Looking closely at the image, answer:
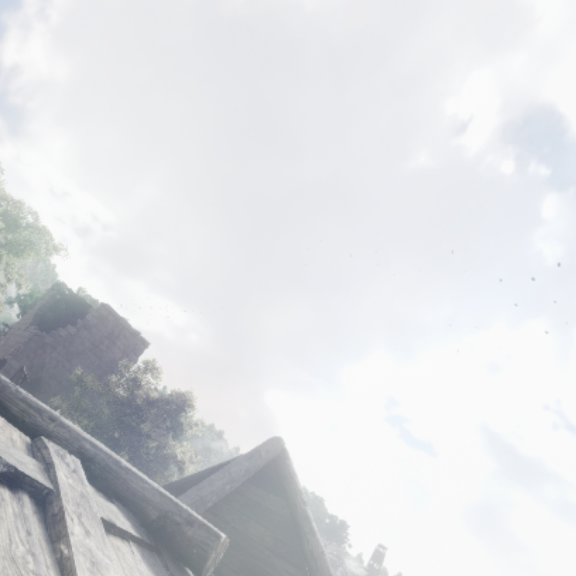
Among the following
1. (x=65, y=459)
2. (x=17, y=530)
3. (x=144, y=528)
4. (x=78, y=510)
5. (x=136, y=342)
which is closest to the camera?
(x=17, y=530)

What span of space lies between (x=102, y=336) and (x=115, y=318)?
138cm

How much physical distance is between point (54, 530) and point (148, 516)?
2.07 metres

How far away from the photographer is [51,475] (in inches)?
122

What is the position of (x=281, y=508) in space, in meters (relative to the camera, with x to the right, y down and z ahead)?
(-0.21, 4.89, 9.94)

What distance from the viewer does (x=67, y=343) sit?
25.2 metres

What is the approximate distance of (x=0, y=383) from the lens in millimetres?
5510

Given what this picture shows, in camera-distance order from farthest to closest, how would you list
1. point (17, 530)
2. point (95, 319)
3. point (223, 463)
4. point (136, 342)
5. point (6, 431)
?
point (136, 342), point (95, 319), point (223, 463), point (6, 431), point (17, 530)

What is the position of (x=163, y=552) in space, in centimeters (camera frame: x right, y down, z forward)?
(-120, 250, 412)

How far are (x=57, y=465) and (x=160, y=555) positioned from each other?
1509 mm

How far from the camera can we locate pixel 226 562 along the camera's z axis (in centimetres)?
961

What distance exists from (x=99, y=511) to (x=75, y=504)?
21.6 inches

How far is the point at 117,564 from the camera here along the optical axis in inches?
120

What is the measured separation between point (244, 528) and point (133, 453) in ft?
39.5

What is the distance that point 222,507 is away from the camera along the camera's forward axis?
10.9 metres

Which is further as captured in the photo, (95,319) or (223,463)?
(95,319)

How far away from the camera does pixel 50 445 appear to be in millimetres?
3808

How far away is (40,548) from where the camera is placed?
2211 mm

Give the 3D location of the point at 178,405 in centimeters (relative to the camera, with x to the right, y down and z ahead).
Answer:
(-552, 584, 2167)

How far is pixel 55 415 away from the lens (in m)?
5.24

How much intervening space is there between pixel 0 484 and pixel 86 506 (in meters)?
0.77

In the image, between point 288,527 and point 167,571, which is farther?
point 288,527

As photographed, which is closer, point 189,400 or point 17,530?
point 17,530
